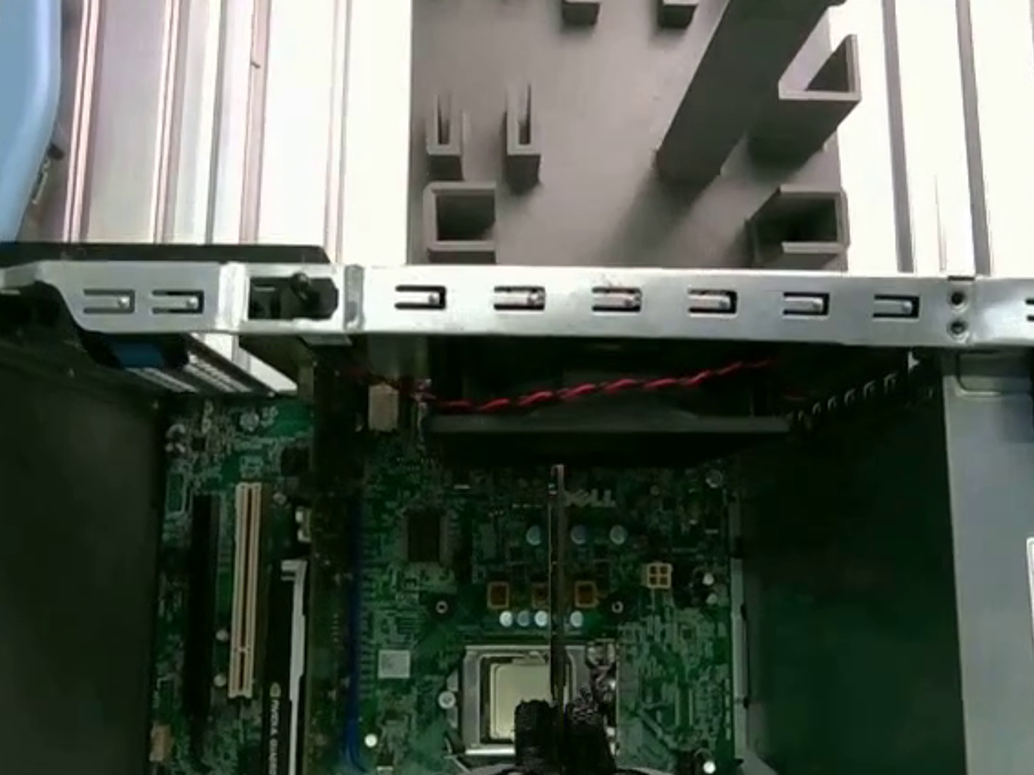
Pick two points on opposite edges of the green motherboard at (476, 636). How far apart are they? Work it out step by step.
Actual size ~ 24.3 cm
Edge pixels: (157, 636), (730, 636)
Apparent size = 730 - 157 = 573 px
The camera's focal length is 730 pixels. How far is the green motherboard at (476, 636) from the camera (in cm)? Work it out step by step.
Depth = focal length * actual size / apparent size = 730 * 24.3 / 573 = 31.0 cm
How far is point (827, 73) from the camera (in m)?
0.33
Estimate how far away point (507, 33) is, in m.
0.35
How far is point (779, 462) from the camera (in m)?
0.28
